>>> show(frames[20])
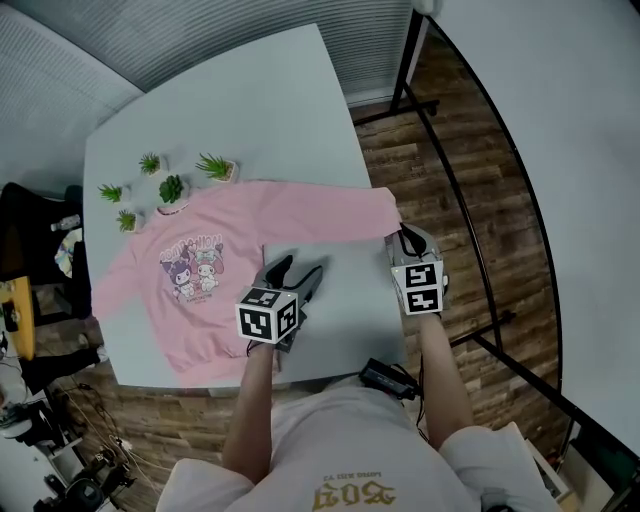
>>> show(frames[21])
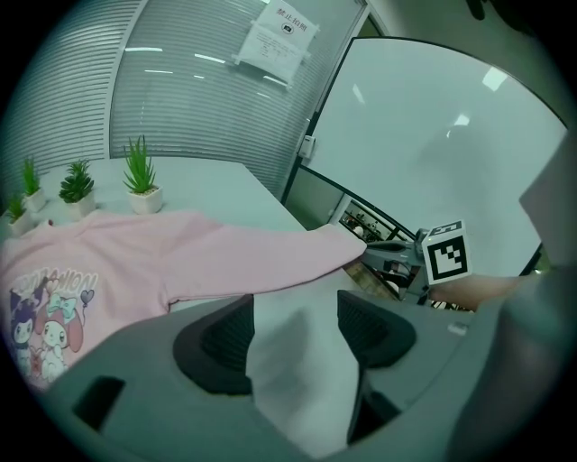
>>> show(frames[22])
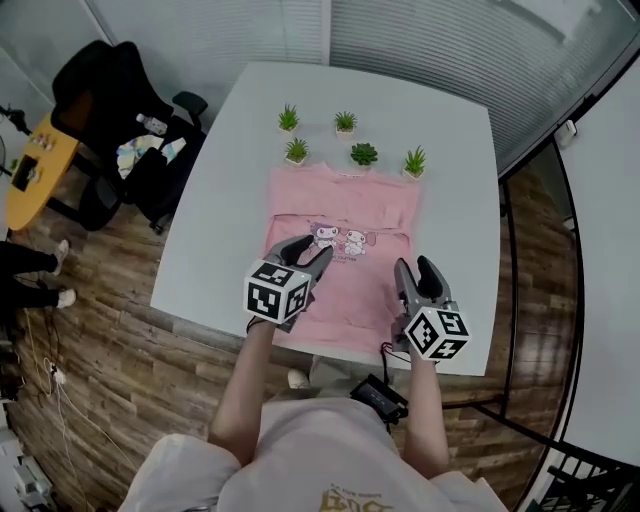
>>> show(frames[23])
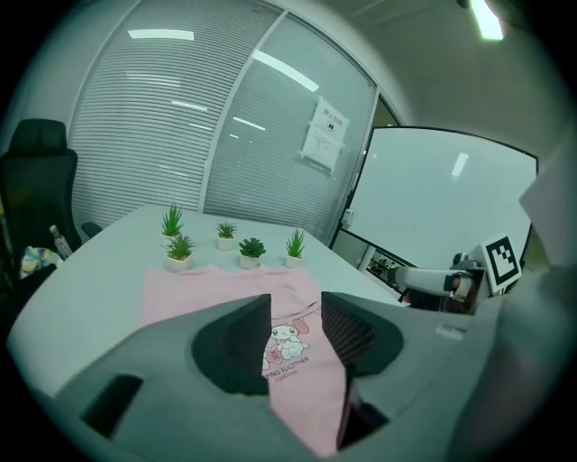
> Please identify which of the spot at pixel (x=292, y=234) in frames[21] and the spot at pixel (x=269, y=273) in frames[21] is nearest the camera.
the spot at pixel (x=269, y=273) in frames[21]
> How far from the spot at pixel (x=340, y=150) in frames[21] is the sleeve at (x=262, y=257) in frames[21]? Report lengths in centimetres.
about 62.1 centimetres
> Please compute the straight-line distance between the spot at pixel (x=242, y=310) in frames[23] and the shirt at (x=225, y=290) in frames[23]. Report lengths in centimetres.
about 24.8 centimetres
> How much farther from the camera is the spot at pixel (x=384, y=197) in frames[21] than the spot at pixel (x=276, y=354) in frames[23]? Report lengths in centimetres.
30.9 centimetres
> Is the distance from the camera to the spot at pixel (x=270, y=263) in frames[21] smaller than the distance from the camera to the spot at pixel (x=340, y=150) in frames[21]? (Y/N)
Y
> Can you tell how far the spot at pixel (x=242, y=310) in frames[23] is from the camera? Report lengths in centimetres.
about 6.8 centimetres
